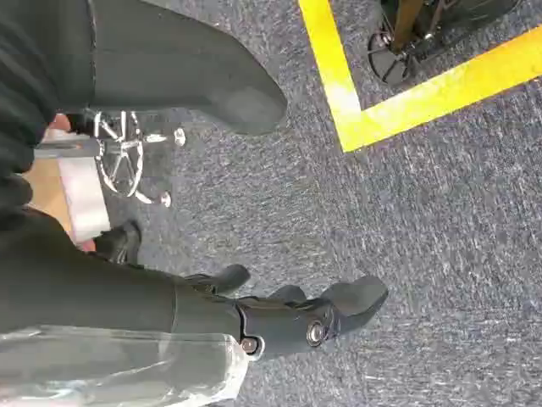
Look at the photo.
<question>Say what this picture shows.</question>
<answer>Your dark robotic fingers are held over a grey-blue carpeted floor marked with a yellow corner, with a shiny metal chair or stool base on the left.</answer>
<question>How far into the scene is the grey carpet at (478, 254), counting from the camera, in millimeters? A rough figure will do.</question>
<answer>Roughly 574 mm.</answer>
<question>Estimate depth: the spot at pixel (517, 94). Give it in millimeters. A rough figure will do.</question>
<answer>Roughly 508 mm.</answer>
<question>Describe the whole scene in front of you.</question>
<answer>You are looking at a speckled grey-blue floor, with your dark gripper fingers reaching in from the left and a piece of clear plastic at the lower left. A bright yellow strip forms a corner at the upper right, with a dark object that has a small spoked wheel beside it. On the left, behind your fingers, there is a shiny metal base with a ring and feet, and a dark shoe.</answer>
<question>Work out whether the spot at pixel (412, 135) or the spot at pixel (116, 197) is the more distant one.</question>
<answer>The spot at pixel (116, 197).</answer>
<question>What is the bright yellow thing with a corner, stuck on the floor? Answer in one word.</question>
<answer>Tape</answer>
